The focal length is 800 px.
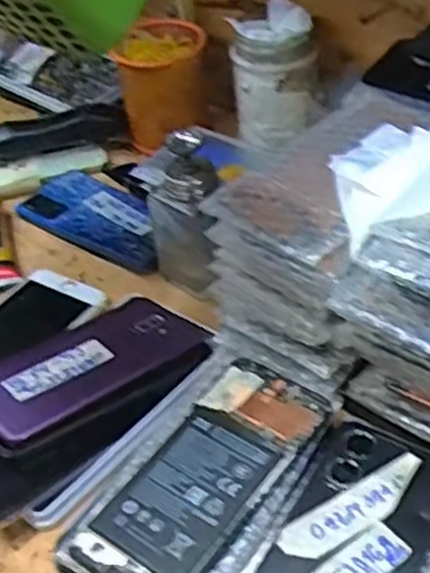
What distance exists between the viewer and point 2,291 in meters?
0.618

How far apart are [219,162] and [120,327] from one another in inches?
7.56

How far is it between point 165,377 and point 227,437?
7.7 cm

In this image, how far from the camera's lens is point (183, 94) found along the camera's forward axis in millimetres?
723

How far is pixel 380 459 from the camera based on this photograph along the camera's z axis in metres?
0.448

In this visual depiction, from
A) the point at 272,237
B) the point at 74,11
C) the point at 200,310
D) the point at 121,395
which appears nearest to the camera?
the point at 74,11

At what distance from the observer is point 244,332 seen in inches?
21.05

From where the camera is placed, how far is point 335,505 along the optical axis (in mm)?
429

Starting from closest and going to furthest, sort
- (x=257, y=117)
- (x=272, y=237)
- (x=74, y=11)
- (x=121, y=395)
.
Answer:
(x=74, y=11)
(x=272, y=237)
(x=121, y=395)
(x=257, y=117)

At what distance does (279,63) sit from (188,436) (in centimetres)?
33.1

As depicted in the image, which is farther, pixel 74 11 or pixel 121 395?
pixel 121 395

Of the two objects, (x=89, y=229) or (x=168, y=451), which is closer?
(x=168, y=451)

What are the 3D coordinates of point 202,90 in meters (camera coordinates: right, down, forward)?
(-0.012, -0.184, 0.764)

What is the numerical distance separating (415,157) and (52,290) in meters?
0.292

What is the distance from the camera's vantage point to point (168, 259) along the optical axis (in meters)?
0.618

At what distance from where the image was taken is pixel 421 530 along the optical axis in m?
0.419

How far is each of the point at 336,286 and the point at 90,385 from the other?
6.87 inches

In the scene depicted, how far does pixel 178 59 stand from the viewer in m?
0.698

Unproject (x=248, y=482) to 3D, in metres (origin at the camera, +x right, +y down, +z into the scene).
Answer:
(0.019, 0.109, 0.442)

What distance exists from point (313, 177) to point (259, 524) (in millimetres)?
207

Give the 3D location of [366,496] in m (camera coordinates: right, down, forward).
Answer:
(0.083, 0.114, 0.432)

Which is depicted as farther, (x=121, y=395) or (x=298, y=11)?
(x=298, y=11)

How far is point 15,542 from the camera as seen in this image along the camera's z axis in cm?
45.7
